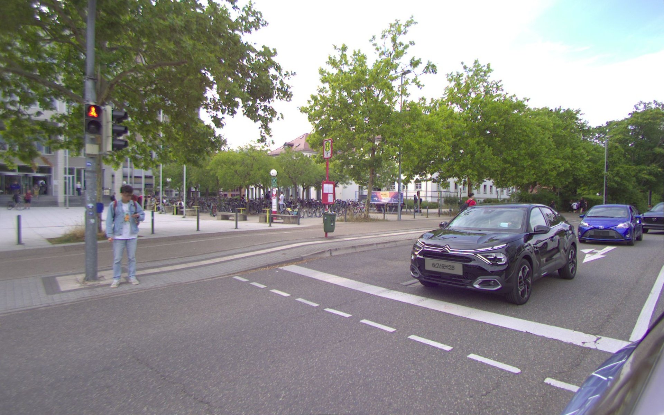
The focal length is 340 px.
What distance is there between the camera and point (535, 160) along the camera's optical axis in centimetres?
2610

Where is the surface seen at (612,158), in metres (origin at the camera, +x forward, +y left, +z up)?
(38.06, -31.60, 4.81)

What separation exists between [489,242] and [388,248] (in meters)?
5.49

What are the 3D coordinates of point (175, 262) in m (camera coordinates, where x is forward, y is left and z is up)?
(8.15, 3.61, -1.35)

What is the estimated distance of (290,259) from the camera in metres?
8.44

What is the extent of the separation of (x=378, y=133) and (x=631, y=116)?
53934mm

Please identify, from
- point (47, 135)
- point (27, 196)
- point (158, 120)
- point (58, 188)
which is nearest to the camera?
point (47, 135)

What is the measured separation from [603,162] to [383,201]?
33848 millimetres

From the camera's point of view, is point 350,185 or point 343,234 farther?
point 350,185

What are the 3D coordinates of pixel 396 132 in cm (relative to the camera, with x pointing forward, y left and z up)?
(1753, -351, 348)

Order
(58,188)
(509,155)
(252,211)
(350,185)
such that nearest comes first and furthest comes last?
(509,155)
(252,211)
(58,188)
(350,185)

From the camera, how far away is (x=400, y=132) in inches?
680

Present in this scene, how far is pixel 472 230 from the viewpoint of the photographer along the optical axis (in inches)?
226

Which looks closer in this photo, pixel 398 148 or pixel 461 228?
pixel 461 228

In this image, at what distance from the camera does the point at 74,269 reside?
730cm

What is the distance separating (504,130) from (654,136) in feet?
142

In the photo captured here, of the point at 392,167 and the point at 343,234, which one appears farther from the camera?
the point at 392,167

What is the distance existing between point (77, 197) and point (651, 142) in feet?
251

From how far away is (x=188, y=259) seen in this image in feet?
27.7

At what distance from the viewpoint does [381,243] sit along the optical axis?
10.9 meters

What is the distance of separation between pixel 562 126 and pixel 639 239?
26.6 metres

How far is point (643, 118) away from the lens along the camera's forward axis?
154 ft

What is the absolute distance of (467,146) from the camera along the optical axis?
86.5 feet
